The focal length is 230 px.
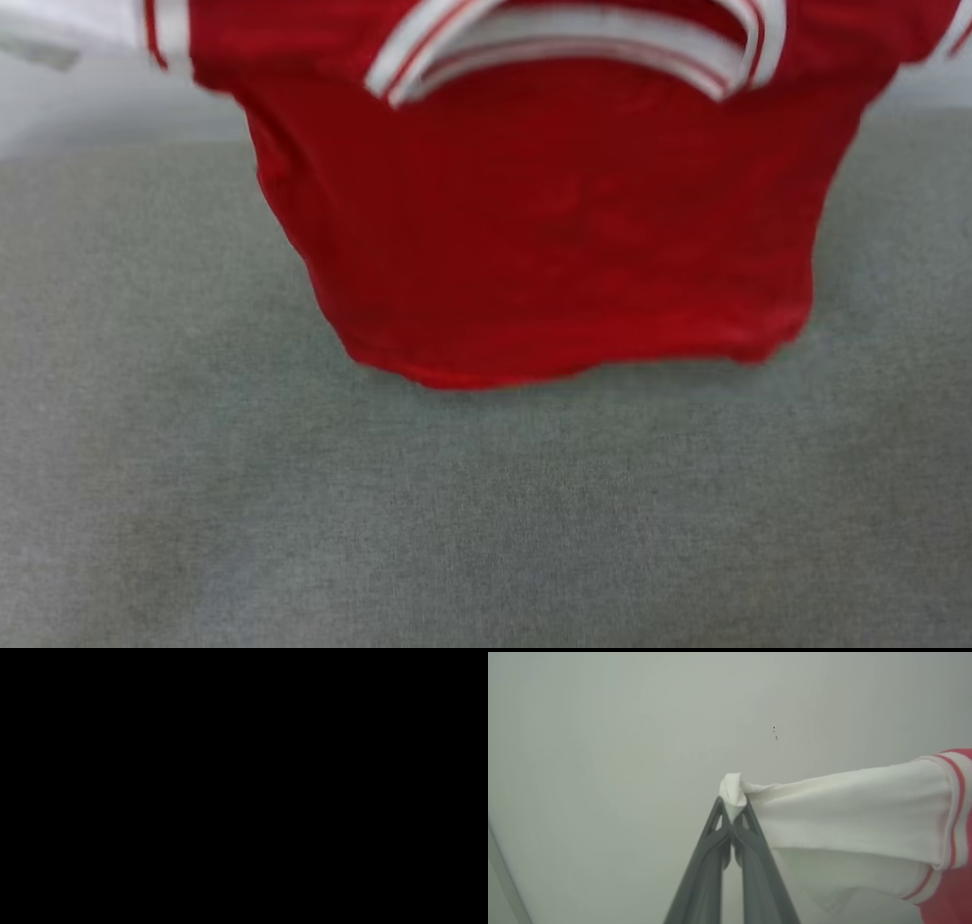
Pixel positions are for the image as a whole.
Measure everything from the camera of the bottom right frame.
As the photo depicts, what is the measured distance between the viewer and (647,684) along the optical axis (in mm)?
577

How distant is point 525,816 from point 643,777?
33.8 cm

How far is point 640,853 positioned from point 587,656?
1.752 feet

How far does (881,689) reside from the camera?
56.3cm

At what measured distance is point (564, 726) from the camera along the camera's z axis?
586mm

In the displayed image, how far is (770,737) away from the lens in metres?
0.578

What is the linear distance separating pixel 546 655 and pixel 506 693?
145mm

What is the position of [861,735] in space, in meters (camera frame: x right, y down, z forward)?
(0.352, -0.140, 0.571)

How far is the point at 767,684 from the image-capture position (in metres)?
0.570

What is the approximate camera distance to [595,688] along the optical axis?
1.900ft

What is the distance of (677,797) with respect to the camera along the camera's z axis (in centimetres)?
59.0

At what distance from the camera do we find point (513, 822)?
602 mm

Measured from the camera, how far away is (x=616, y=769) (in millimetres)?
590

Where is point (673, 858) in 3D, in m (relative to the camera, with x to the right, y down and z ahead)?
(-0.148, 0.185, 0.598)

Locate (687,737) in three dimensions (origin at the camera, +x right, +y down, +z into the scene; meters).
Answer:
(-0.109, -0.131, 0.582)

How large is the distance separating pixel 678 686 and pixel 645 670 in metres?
0.096

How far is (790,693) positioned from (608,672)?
47.5 centimetres

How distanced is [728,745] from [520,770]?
21.82 inches
